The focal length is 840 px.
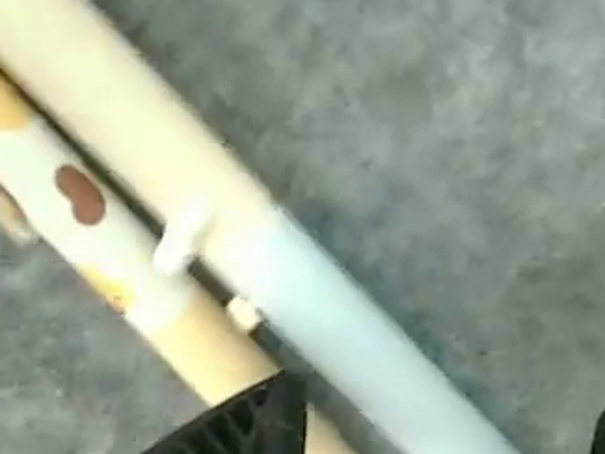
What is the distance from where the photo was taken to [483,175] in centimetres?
11.3

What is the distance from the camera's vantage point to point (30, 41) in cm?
10.3

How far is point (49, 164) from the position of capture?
0.109m

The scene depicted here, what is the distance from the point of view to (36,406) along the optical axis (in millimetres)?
136

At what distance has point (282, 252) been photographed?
11.1cm

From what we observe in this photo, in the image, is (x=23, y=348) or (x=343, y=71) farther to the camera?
(x=23, y=348)

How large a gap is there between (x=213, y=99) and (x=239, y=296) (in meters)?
0.027

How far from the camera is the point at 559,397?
12.6 cm

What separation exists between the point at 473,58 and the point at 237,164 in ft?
0.110

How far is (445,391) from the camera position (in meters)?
0.122

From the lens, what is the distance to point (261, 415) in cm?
11.4

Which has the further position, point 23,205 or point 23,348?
point 23,348

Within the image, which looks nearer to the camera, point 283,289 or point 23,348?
point 283,289

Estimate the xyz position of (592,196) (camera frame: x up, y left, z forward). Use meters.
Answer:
(0.004, -0.040, 0.113)

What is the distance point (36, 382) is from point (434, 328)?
0.207ft

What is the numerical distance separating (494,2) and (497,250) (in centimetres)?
3.4

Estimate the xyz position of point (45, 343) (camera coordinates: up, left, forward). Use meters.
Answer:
(-0.018, 0.039, 0.131)

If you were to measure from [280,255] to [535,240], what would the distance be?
0.119 ft

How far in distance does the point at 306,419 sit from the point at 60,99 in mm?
56

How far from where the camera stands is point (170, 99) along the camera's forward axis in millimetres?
107

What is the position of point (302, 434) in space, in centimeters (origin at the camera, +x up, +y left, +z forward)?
(-3.0, 0.0, 12.2)
